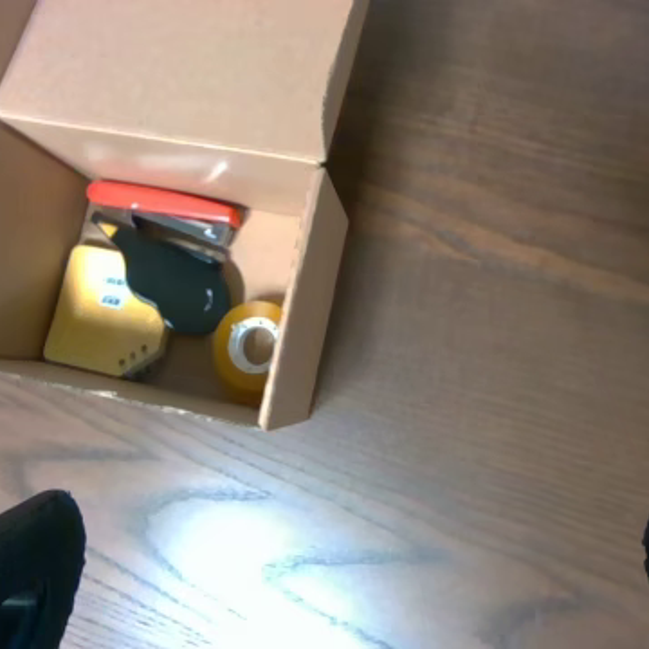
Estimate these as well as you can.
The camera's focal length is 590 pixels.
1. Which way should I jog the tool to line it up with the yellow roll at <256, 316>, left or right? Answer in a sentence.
The lateral correction needed for the yellow roll at <256, 316> is to the left.
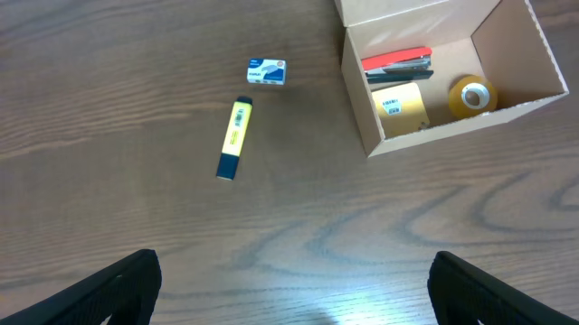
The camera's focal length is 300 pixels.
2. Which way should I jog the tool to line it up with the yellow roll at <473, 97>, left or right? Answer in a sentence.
The lateral correction needed for the yellow roll at <473, 97> is to the right.
